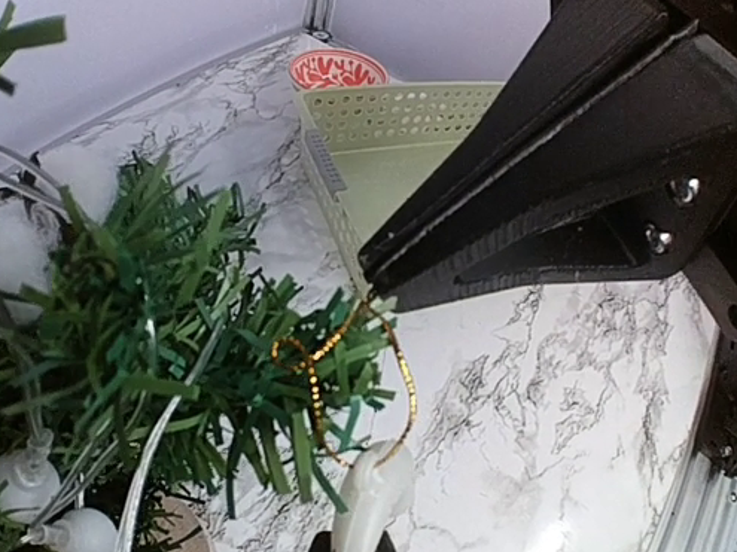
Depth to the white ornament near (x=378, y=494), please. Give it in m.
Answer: Around 0.078m
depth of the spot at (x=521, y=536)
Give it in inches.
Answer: Around 12.7in
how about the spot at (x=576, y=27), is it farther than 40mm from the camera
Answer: Yes
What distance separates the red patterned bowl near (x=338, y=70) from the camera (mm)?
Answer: Around 582mm
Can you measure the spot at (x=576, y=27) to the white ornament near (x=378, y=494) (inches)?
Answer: Around 3.6in
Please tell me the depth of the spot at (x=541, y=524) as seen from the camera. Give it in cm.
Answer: Around 33.1cm
